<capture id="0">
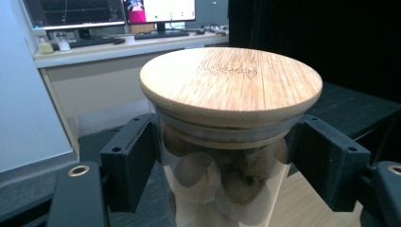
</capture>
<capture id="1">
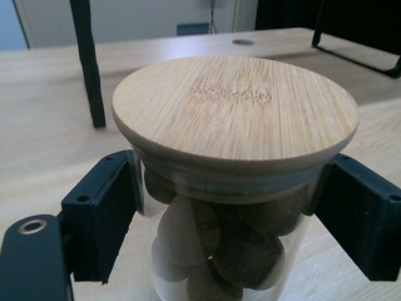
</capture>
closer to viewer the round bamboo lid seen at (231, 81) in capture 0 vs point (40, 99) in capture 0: the round bamboo lid seen at (231, 81) in capture 0
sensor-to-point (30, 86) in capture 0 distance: 1.21 m
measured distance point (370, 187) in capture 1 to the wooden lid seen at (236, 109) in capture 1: 0.04 m
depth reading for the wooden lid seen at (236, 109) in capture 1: 0.07 m
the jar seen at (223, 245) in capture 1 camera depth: 0.07 m
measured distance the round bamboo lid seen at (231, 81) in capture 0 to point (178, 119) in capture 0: 0.02 m
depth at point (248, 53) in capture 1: 0.55 m
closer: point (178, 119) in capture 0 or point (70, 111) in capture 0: point (178, 119) in capture 0
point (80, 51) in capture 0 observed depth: 1.30 m
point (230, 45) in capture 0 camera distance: 1.54 m
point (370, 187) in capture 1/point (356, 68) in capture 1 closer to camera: point (370, 187) in capture 1
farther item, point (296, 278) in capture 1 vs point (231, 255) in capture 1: point (296, 278) in capture 1
